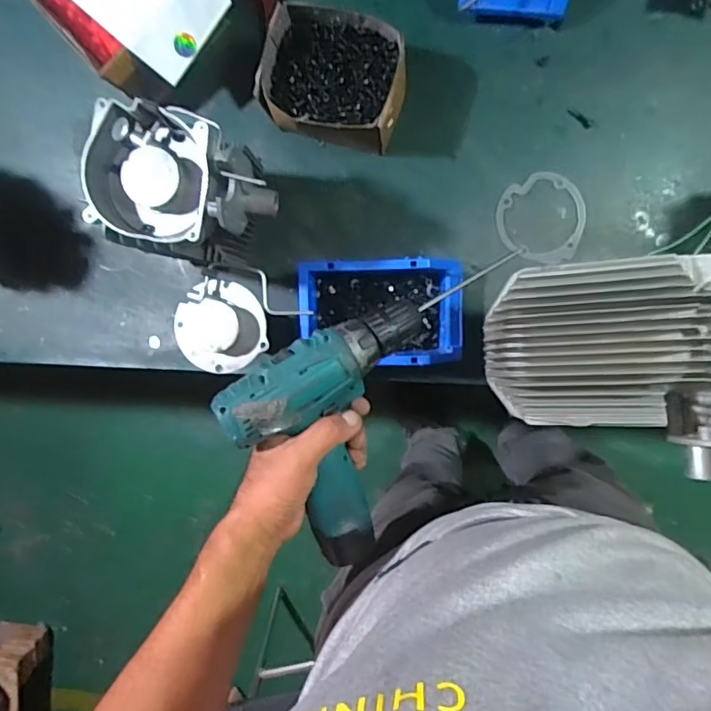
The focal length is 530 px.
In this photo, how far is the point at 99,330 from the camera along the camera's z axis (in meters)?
0.686

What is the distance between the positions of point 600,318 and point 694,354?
6.9cm

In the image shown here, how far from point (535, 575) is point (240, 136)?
567 mm

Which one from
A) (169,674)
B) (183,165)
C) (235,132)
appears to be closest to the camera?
(169,674)

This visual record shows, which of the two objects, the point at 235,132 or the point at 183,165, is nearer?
the point at 183,165

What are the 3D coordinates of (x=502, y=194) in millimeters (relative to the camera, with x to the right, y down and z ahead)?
(173, -189, 624)

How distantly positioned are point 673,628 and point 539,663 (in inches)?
3.37

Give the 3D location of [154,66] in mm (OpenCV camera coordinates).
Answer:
(-211, -304, 559)

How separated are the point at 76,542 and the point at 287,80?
1.447 meters

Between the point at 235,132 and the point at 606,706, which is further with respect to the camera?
the point at 235,132

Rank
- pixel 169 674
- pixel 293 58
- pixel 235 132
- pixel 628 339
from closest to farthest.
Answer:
1. pixel 169 674
2. pixel 628 339
3. pixel 293 58
4. pixel 235 132

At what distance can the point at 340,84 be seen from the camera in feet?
1.895

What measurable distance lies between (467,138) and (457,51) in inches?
3.84

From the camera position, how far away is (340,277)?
0.614m

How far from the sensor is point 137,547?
1584mm

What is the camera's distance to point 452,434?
1200mm

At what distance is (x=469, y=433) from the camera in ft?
4.518

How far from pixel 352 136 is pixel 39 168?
0.415 meters

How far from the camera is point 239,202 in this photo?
1.575 feet

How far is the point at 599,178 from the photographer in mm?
613

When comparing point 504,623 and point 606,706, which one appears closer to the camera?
point 606,706

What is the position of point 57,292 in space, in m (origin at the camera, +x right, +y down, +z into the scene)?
(-0.384, -0.082, 0.685)

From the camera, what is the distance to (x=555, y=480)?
28.63 inches
